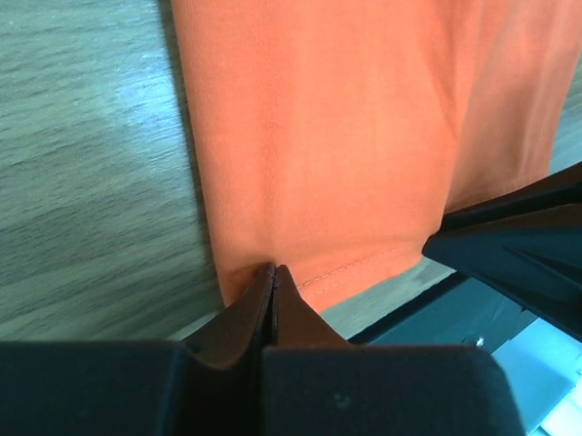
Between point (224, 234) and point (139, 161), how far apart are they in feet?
0.113

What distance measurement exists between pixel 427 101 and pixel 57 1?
4.75 inches

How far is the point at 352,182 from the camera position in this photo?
149mm

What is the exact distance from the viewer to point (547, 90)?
0.666 feet

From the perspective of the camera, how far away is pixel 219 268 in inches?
5.24

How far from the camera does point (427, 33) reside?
13.9 cm

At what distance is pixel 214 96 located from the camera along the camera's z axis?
4.17 inches

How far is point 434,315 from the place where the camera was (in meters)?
0.261

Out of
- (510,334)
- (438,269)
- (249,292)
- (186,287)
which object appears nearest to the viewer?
(249,292)

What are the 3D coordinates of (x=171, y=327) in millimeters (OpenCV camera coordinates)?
(-41, 37, 136)

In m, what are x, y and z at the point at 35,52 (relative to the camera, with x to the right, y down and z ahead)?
(-0.053, -0.035, 0.083)

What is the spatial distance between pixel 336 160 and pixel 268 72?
0.137 ft

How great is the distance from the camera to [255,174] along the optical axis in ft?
0.404

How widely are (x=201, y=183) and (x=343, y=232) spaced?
63 millimetres

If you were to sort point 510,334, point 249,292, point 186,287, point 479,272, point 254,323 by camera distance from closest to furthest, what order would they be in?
point 254,323, point 249,292, point 186,287, point 479,272, point 510,334

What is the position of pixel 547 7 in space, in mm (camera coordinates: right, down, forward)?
(113, -93, 176)

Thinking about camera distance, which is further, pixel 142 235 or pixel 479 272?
pixel 479 272

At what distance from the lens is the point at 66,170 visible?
0.096 meters

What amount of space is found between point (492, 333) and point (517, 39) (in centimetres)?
25.5

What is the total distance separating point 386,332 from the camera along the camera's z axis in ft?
0.764

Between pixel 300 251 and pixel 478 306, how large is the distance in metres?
0.209

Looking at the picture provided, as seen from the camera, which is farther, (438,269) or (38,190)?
(438,269)

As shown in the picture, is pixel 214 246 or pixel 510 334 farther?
pixel 510 334
